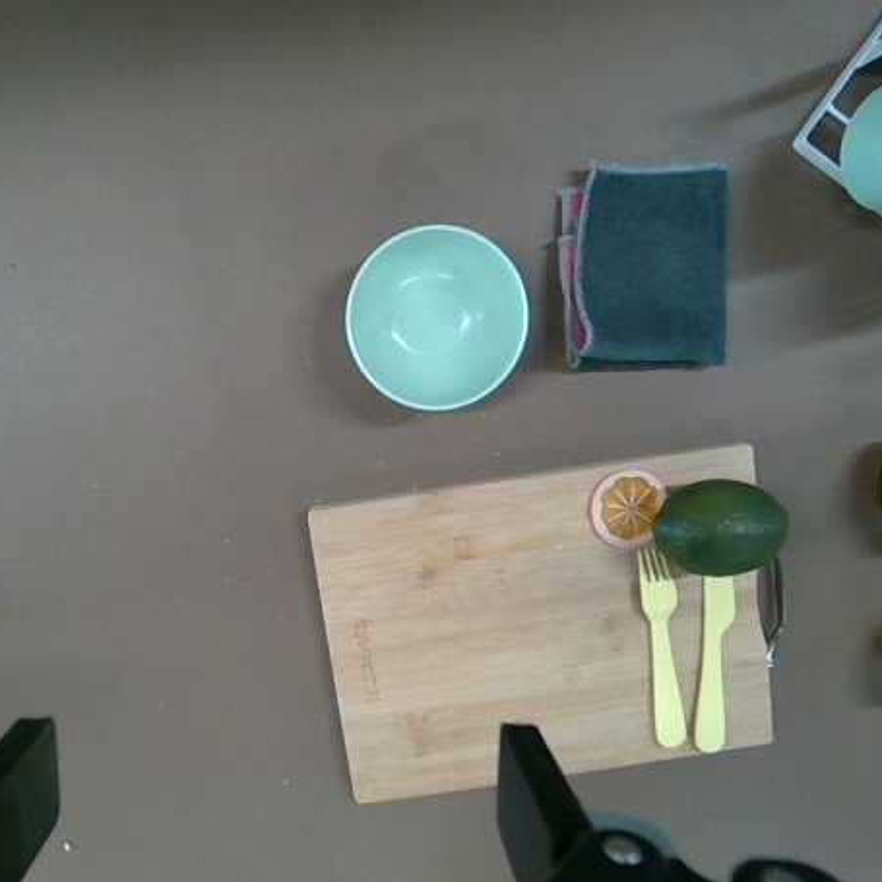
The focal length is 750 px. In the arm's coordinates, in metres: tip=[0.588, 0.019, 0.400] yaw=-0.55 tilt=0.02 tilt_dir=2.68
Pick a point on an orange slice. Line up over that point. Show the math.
Orange slice: at (625, 504)
Going straight down, the gripper lands at: (326, 485)
Gap right in the picture: about 0.218 m
Gap up in the picture: about -0.015 m
Picture right, in the arm's axes = (cos(yaw), sin(yaw)) = (cos(-0.55), sin(-0.55)) = (0.853, -0.523)
Picture up, in the arm's axes = (-sin(yaw), cos(yaw)) = (0.523, 0.853)
Move = gap right * picture right + gap up * picture up = 0.218 * (0.853, -0.523) + (-0.015) * (0.523, 0.853) = (0.178, -0.127) m
Goal = tip + move = (0.588, 0.019) + (0.178, -0.127) = (0.766, -0.108) m
Distance to move = sqrt(0.178^2 + (-0.127)^2) = 0.219 m
Lined up before the move (within 0.02 m)? 0.219 >= 0.02, so no
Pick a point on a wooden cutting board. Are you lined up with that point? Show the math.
Wooden cutting board: at (477, 605)
Going straight down, the gripper lands at: (326, 485)
Gap right in the picture: about 0.112 m
Gap up in the picture: about -0.091 m
Picture right, in the arm's axes = (cos(yaw), sin(yaw)) = (cos(-0.55), sin(-0.55)) = (0.853, -0.523)
Picture up, in the arm's axes = (-sin(yaw), cos(yaw)) = (0.523, 0.853)
Move = gap right * picture right + gap up * picture up = 0.112 * (0.853, -0.523) + (-0.091) * (0.523, 0.853) = (0.048, -0.136) m
Goal = tip + move = (0.588, 0.019) + (0.048, -0.136) = (0.636, -0.117) m
Distance to move = sqrt(0.048^2 + (-0.136)^2) = 0.144 m
Lined up (within 0.02 m)? 0.144 >= 0.02, so no
